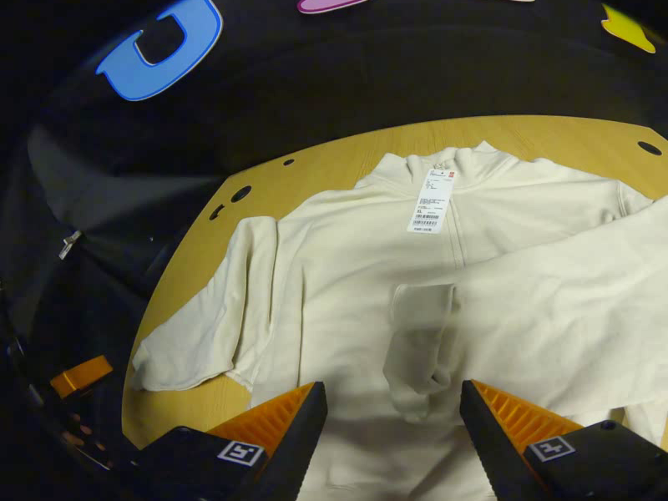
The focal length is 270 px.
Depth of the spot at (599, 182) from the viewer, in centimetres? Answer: 19.3 cm or so.
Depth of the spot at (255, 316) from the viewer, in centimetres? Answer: 27.9 cm or so.
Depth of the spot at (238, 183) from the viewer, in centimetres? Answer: 61.9 cm or so.
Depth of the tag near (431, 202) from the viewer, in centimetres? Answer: 29.0 cm or so.
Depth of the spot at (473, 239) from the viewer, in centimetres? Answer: 23.4 cm or so.
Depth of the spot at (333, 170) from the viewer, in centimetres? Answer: 45.2 cm or so.
